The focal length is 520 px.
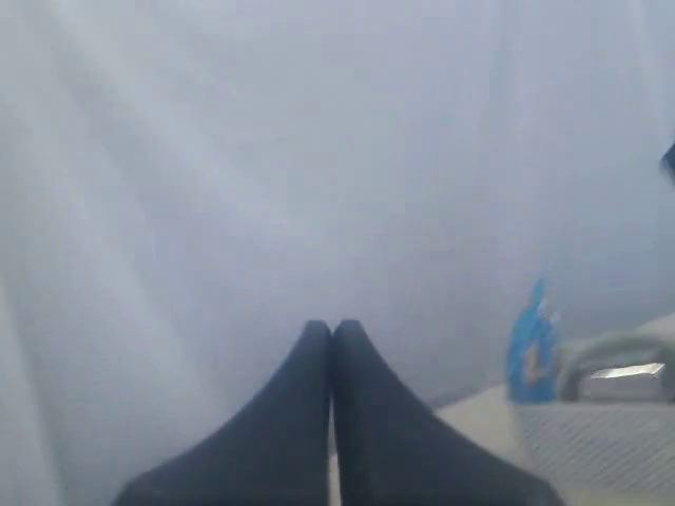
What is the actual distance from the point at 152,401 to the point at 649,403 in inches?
20.71

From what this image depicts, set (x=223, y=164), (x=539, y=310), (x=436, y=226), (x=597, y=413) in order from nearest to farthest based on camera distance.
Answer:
1. (x=597, y=413)
2. (x=539, y=310)
3. (x=223, y=164)
4. (x=436, y=226)

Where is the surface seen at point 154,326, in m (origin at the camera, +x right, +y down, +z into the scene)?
(-0.214, 0.114, 0.616)

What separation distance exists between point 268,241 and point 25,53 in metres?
0.325

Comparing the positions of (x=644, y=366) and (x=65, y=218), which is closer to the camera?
(x=644, y=366)

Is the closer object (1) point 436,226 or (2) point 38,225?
(2) point 38,225

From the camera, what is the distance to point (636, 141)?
830 mm

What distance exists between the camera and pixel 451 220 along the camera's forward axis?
742 millimetres

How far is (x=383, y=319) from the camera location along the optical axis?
28.95 inches

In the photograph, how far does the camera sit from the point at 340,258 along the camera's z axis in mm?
691

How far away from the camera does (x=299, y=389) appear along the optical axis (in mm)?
84

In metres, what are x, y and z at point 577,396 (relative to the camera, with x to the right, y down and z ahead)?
(0.234, 0.162, 0.508)

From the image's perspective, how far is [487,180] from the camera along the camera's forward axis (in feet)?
2.462

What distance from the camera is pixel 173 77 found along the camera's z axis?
23.06 inches

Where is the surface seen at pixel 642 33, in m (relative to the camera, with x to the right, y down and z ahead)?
(0.464, -0.297, 0.793)

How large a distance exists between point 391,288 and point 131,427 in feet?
1.219

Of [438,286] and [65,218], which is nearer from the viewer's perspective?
[65,218]

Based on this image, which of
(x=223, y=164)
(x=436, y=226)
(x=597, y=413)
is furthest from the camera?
(x=436, y=226)

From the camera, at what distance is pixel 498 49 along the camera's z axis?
718mm

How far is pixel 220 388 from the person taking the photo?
659mm

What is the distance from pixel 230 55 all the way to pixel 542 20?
0.441 m

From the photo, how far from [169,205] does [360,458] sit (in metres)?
0.578

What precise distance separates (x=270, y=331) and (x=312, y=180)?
20.2 cm
